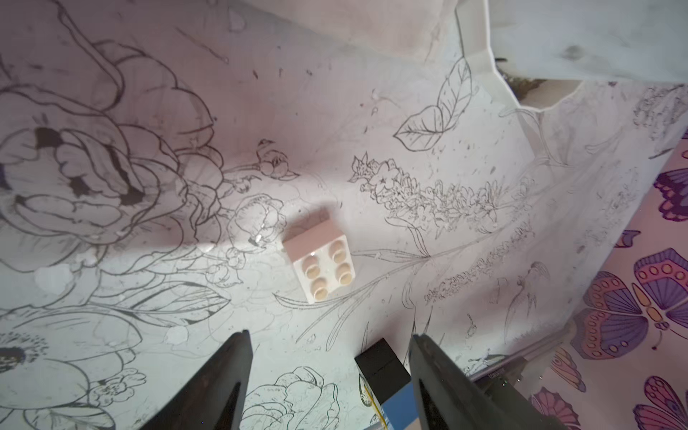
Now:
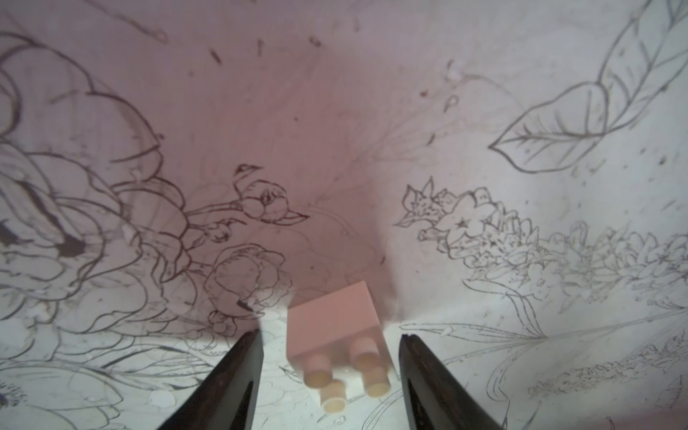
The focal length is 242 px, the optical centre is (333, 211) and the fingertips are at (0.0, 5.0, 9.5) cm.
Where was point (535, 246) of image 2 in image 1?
[419, 195]
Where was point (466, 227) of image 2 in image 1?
[384, 183]
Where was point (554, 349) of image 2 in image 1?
[435, 265]
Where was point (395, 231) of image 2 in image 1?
[348, 185]
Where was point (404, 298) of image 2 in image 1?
[353, 231]
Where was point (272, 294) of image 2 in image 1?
[272, 232]
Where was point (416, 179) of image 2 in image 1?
[358, 153]
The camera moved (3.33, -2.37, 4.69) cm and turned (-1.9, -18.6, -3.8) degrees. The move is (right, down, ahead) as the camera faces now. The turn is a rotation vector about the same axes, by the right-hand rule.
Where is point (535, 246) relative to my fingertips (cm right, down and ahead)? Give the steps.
Match in image 1: (419, 195)
Lens distortion: small
Corrected for the turn = (419, 195) rotated by (1.9, 18.6, 3.8) degrees = (525, 193)
Parallax in y = 193 - 246 = -53 px
Pixels from centre = 193 - 211 = -18 px
Depth = (focal length * move down - pixels from centre * move ahead) / parallax = (242 * (-2.37) - (-18) * 4.69) / (-53) = (-573.54 - (-84.42)) / (-53) = -489.12 / (-53) = 9.2 cm
Right of the camera = (x - centre x) * depth / focal length = (535 - 333) * 9.2 / 242 = 7.7 cm
Down from the camera = (y - centre y) * depth / focal length = (246 - 211) * 9.2 / 242 = 1.3 cm
From the fingertips = (right, down, depth) - fingertips = (7.7, 1.3, 9.2) - (0.0, 5.0, 9.5) = (7.7, -3.7, -0.3) cm
Between the fingers? no
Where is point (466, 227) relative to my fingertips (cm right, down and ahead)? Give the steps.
Match in image 1: (384, 183)
Lens distortion: small
Corrected for the turn = (384, 183) rotated by (1.9, 18.6, 3.8) degrees = (478, 177)
Parallax in y = 177 - 227 = -50 px
Pixels from centre = 177 - 211 = -34 px
Depth = (focal length * move down - pixels from centre * move ahead) / parallax = (242 * (-2.37) - (-34) * 4.69) / (-50) = (-573.54 - (-159.46)) / (-50) = -414.08 / (-50) = 8.3 cm
Right of the camera = (x - centre x) * depth / focal length = (466 - 333) * 8.3 / 242 = 4.6 cm
Down from the camera = (y - centre y) * depth / focal length = (227 - 211) * 8.3 / 242 = 0.5 cm
From the fingertips = (right, down, depth) - fingertips = (4.6, 0.5, 8.3) - (0.0, 5.0, 9.5) = (4.6, -4.5, -1.2) cm
Between the fingers? no
